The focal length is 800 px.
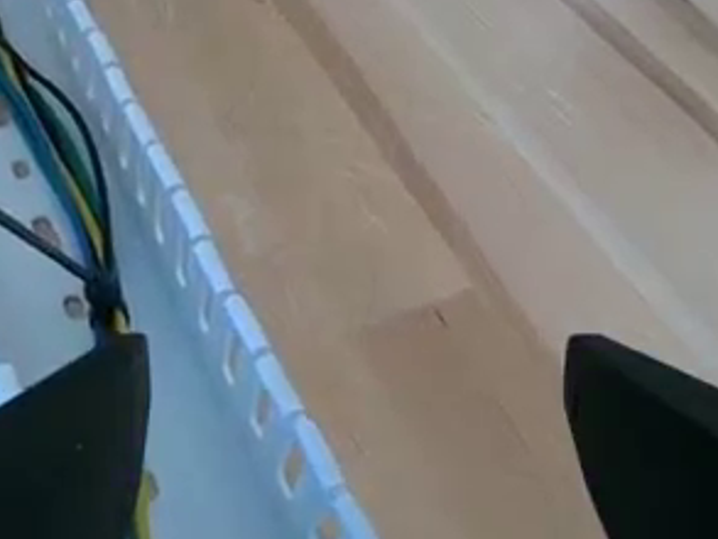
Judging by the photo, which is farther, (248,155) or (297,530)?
(248,155)

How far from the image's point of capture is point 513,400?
0.663 feet

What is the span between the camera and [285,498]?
0.566 feet

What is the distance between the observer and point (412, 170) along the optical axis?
24.6cm

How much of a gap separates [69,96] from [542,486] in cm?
17.2

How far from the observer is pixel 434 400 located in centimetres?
19.8

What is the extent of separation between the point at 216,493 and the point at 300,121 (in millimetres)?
123

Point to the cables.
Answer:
[52, 170]

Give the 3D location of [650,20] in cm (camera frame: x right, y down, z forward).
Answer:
(11.7, -10.0, 32.4)

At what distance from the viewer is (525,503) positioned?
7.31 inches

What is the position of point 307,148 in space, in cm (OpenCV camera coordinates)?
(-1.6, -3.7, 24.3)

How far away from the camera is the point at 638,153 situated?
0.888 feet

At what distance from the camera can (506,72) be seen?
0.29 metres

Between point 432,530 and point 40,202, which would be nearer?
point 432,530

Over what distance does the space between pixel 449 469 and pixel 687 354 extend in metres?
0.08

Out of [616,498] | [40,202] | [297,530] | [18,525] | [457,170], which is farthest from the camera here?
[457,170]

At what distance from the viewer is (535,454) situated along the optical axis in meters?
0.19

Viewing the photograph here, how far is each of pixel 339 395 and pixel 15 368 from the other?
0.250 feet
